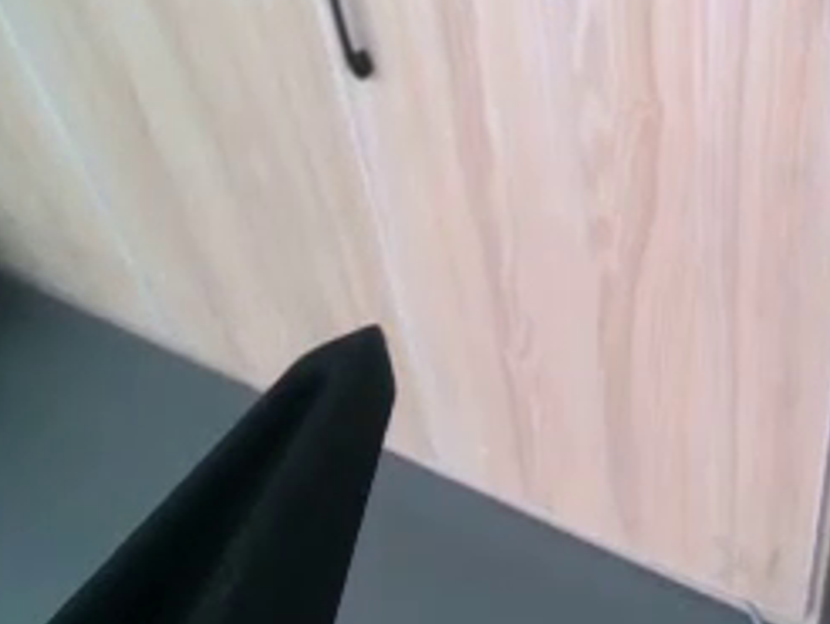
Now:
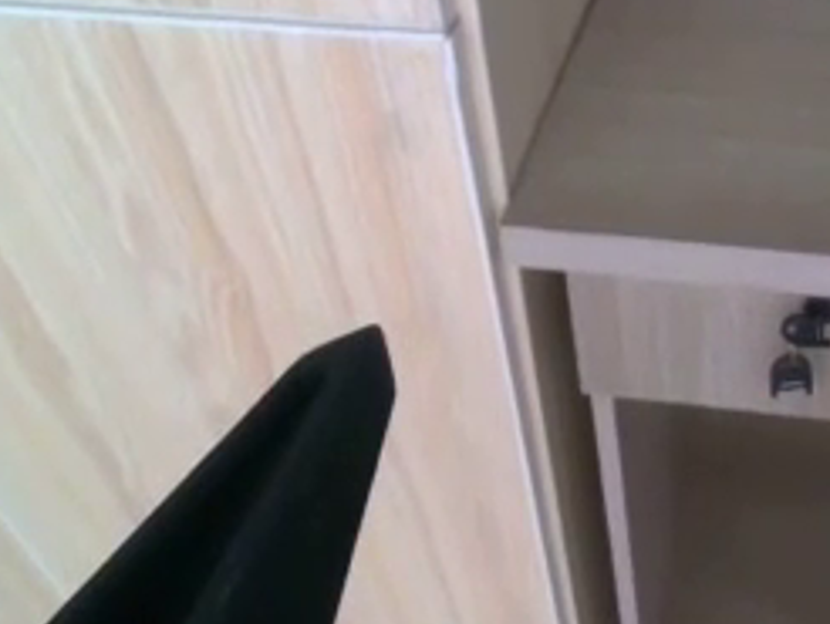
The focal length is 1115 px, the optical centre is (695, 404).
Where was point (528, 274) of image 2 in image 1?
out of view
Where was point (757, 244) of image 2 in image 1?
out of view
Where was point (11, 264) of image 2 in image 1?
[481, 60]
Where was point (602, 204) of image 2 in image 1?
out of view
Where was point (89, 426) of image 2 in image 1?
[490, 218]
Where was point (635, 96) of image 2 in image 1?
out of view
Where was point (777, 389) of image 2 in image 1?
out of view
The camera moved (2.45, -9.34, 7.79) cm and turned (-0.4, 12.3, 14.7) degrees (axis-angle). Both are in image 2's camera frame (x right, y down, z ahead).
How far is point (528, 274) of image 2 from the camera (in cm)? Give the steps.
Same point in image 1: out of view, so can't triangulate
Depth by eye ≈ 58.4 cm
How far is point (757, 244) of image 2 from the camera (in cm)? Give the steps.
Same point in image 1: out of view, so can't triangulate
Depth by eye ≈ 53.8 cm
